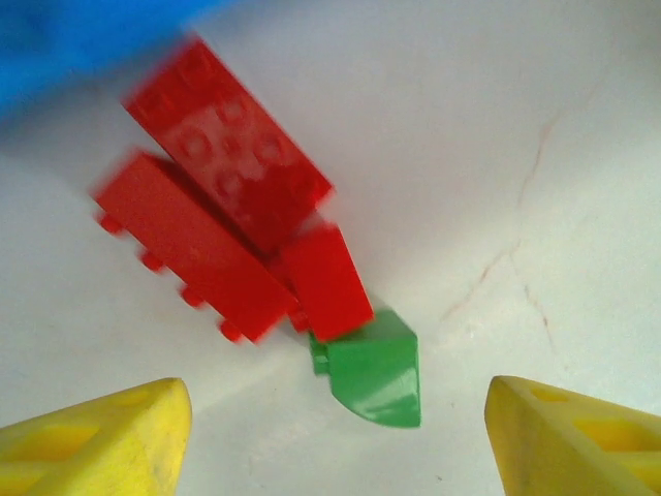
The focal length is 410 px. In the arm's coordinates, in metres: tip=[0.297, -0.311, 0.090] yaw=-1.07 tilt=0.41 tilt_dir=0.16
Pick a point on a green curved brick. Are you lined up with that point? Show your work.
Green curved brick: pixel (377, 369)
Spot straight below the gripper: (322, 354)
Error right in the picture: about 0.016 m
Error up in the picture: about -0.006 m
Picture right, in the arm's axes = (cos(yaw), sin(yaw)) = (cos(-1.07), sin(-1.07)) = (0.480, -0.877)
Picture up, in the arm's axes = (-sin(yaw), cos(yaw)) = (0.877, 0.480)
Move = error right * picture right + error up * picture up = 0.016 * (0.480, -0.877) + (-0.006) * (0.877, 0.480) = (0.002, -0.017) m
Target = tip + move = (0.297, -0.311) + (0.002, -0.017) = (0.299, -0.328) m
Distance to move = sqrt(0.002^2 + (-0.017)^2) = 0.017 m
Lined up (within 0.02 m)? 0.017 < 0.02, so yes
